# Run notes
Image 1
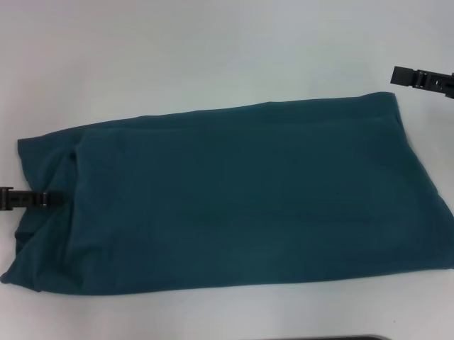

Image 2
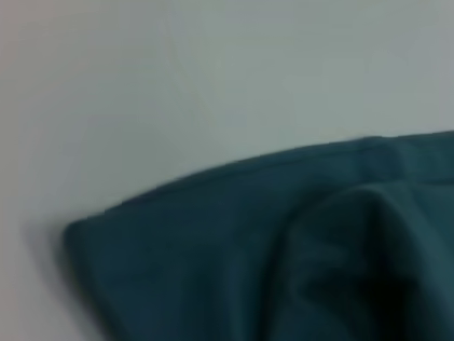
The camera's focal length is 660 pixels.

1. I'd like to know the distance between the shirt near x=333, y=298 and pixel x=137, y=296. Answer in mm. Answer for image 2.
73 mm.
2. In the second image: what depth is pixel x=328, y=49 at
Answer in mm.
327 mm.
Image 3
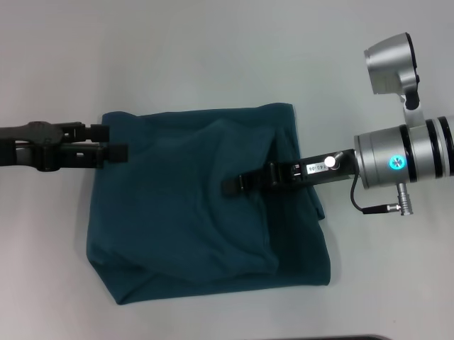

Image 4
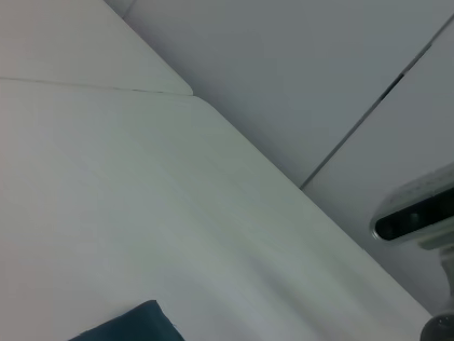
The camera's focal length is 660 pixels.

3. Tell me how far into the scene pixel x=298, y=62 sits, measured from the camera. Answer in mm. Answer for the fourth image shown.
925 mm.
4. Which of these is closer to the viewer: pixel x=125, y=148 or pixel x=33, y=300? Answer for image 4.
Pixel x=33, y=300.
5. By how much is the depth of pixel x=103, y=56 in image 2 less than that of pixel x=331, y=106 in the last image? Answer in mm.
675 mm.
